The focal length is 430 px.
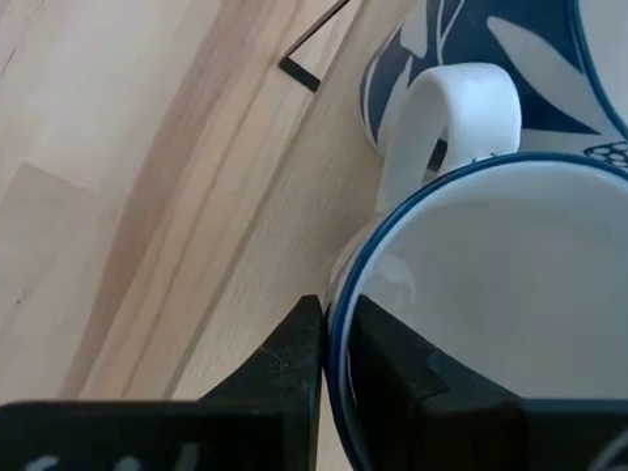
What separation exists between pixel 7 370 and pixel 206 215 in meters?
0.165

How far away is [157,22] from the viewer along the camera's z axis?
11.71 inches

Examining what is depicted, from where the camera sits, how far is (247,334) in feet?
0.587

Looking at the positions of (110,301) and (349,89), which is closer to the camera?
(349,89)

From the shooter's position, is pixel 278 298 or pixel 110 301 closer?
pixel 278 298

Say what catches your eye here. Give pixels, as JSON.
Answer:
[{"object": "cup", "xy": [497, 288]}]

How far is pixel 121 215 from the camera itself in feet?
0.951

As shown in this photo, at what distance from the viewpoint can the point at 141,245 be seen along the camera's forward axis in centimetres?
29.6

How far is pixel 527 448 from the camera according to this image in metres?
0.038

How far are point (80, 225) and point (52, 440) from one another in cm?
28.2

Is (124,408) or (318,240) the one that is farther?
(318,240)

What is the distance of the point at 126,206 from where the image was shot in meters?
0.291

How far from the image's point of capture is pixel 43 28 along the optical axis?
0.267 m

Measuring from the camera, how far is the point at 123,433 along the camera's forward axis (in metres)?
0.034

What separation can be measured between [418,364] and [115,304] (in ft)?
0.891

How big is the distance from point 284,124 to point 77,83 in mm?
150

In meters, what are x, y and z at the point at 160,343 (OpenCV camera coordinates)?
(-0.113, 0.079, 0.304)

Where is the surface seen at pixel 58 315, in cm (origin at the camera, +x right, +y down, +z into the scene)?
(-17.2, 5.4, 27.5)
